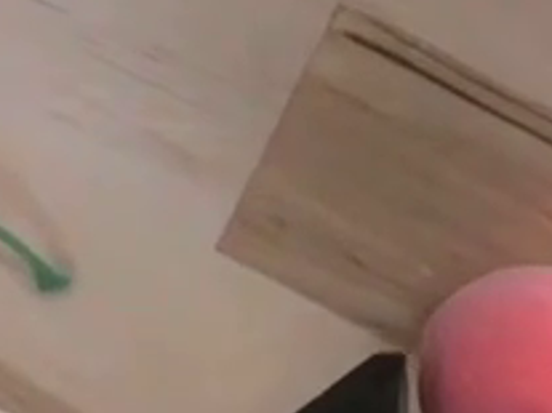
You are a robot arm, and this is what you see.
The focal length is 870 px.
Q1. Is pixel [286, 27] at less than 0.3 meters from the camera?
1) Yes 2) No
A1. 1) Yes

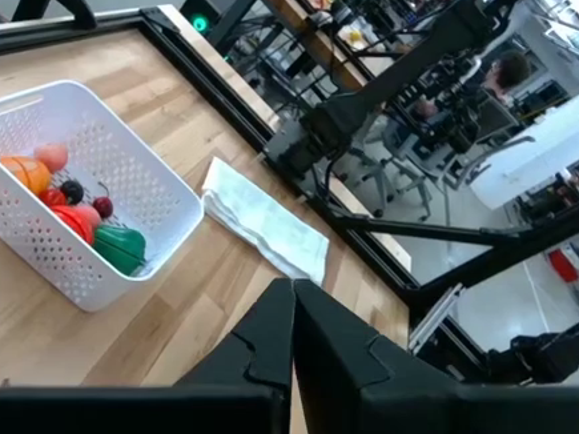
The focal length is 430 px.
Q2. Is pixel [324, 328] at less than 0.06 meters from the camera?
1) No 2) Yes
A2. 1) No

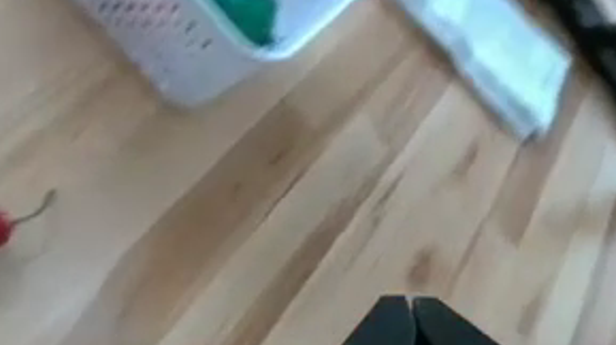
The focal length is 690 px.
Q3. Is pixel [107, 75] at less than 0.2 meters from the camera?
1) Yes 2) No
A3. 2) No

